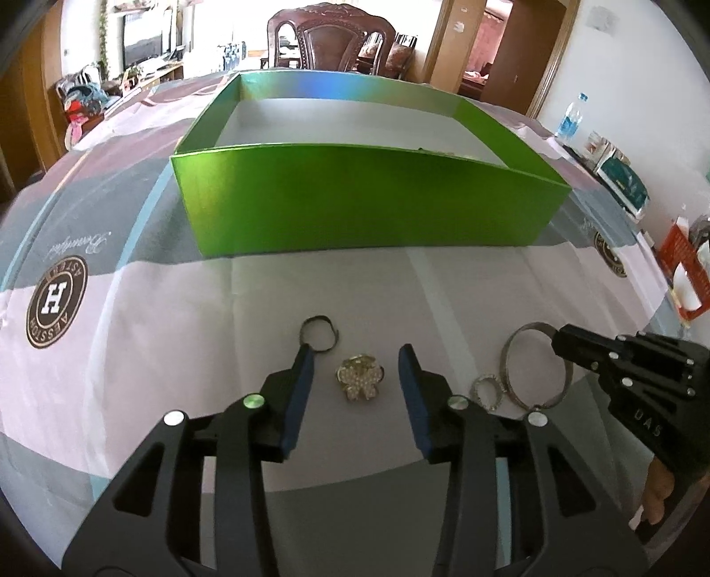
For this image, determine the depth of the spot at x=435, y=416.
72 mm
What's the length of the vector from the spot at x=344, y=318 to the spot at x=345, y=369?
32 mm
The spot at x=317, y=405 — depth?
116 mm
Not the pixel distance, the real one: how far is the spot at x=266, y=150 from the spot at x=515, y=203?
165 mm
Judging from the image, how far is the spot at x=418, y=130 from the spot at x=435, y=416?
330 mm
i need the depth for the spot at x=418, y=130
301 mm
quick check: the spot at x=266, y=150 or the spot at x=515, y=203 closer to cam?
the spot at x=266, y=150
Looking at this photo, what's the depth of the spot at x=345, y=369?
122 mm
